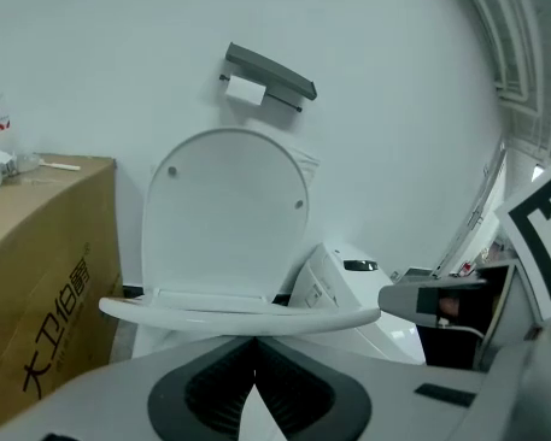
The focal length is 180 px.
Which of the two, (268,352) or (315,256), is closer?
(268,352)

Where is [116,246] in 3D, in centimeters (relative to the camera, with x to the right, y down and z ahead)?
(-60.5, 8.7, 53.7)

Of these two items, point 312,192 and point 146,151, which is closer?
point 146,151

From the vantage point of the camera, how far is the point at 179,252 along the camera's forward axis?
347mm

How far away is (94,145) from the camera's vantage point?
0.396 meters

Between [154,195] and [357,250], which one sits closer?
[154,195]

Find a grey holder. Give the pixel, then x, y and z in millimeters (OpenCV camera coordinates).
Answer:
(271, 72), at (2, -407, 439)

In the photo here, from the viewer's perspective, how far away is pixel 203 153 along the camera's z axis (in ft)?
0.998

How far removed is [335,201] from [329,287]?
1.267 ft

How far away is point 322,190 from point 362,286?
42.1 cm

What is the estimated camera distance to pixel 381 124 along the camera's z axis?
73.6 centimetres

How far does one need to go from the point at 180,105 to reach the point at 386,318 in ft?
3.154

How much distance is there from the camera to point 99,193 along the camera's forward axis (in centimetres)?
37.1

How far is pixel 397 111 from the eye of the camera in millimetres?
729

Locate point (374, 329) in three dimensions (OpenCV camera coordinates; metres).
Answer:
(0.337, 0.347, 0.512)

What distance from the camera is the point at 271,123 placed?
1.943 feet

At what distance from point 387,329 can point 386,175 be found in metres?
0.723

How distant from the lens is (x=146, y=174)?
50.9cm
